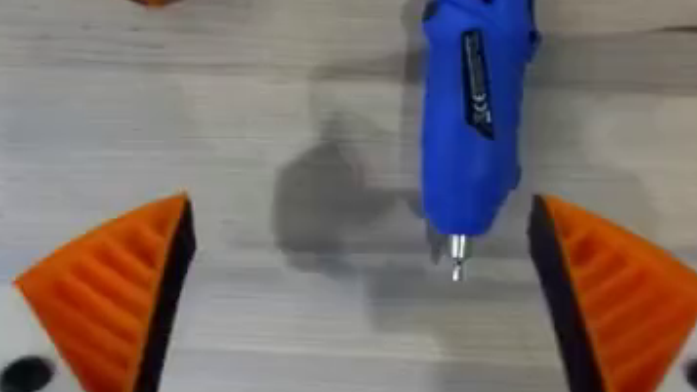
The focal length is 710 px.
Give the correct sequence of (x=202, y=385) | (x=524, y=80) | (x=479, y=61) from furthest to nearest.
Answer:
1. (x=202, y=385)
2. (x=524, y=80)
3. (x=479, y=61)

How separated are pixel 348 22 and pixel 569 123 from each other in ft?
0.409

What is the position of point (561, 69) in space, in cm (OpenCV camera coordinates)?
(10.9, -6.5, 36.1)

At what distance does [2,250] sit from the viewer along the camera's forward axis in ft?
1.264

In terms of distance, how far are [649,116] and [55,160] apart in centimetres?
30.9

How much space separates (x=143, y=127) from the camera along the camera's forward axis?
1.224 ft

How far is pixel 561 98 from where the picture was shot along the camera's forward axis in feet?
1.191

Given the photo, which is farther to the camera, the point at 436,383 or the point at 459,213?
the point at 436,383

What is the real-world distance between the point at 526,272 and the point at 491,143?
87mm

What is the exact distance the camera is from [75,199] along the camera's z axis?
38.0cm

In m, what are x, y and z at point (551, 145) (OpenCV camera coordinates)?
(0.105, -0.026, 0.366)

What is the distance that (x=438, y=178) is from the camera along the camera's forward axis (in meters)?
0.331

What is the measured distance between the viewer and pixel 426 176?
1.102 ft

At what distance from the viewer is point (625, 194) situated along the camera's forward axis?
1.209 feet

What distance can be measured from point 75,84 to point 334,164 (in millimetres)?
141

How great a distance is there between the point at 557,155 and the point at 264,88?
6.11 inches

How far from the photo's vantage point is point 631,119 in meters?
0.363

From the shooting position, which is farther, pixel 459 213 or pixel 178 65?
pixel 178 65

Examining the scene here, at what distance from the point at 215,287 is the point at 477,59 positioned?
182 millimetres

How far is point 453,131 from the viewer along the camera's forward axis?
1.066ft

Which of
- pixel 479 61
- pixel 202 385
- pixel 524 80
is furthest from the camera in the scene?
pixel 202 385

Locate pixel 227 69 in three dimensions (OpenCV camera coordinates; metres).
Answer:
(-0.062, -0.066, 0.368)

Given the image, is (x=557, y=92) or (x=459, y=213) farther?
(x=557, y=92)
